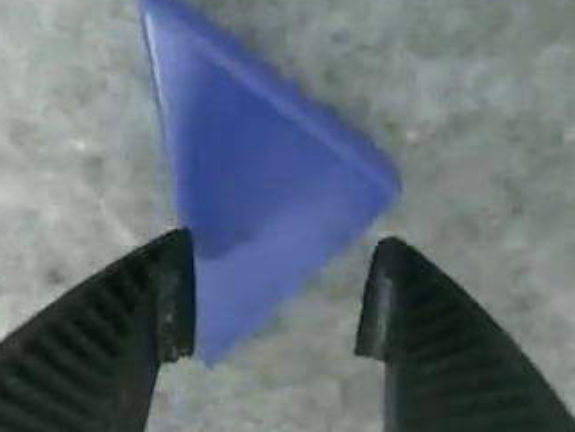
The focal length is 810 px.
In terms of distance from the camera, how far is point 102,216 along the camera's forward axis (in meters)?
0.135

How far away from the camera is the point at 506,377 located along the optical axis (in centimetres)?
10.0

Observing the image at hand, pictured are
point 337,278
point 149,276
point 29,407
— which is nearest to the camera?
point 29,407

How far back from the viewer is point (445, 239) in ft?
0.448

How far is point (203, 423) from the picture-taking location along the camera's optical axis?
0.162 m

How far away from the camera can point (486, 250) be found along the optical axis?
0.138m

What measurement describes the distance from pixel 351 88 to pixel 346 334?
0.159ft

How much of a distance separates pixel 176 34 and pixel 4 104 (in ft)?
0.107

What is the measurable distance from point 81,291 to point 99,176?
0.027 m

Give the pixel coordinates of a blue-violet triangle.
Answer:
(262,158)

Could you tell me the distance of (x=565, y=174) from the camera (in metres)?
0.130

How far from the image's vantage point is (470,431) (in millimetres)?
92

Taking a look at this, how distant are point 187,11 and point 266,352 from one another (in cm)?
6.8

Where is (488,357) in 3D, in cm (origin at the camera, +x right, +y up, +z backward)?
(2.4, -1.7, -10.3)

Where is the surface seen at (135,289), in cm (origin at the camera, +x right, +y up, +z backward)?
(-2.1, -1.0, -11.2)

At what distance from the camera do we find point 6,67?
119 millimetres

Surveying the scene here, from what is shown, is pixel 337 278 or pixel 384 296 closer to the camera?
pixel 384 296

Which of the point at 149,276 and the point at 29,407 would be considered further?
the point at 149,276
